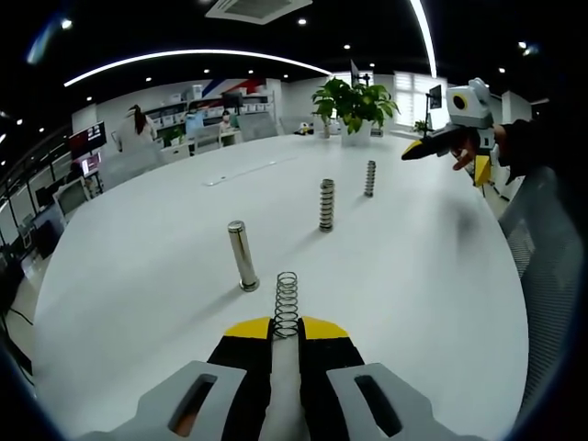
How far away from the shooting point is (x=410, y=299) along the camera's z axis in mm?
127

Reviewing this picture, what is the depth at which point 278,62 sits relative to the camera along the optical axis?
4527 millimetres

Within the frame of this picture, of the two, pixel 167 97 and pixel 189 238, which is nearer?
pixel 189 238

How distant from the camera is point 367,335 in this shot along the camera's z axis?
0.108 metres

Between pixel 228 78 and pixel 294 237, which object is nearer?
pixel 294 237

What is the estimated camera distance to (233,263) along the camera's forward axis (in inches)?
7.07

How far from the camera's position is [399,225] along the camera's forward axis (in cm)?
21.8

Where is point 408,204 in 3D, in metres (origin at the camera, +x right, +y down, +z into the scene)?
(0.190, -0.038, 0.269)

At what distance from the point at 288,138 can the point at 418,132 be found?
3.619m

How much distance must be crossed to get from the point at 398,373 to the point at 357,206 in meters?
0.227

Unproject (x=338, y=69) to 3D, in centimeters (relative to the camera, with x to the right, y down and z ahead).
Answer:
(156.8, -509.4, 453.1)

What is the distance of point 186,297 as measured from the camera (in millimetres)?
142

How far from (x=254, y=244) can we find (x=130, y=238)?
0.209 meters

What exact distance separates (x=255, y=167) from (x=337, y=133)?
2.931 ft

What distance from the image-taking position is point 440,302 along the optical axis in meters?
0.116

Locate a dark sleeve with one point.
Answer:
[532, 148]

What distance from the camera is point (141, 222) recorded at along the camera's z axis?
26.9cm

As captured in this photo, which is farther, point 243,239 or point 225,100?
point 225,100
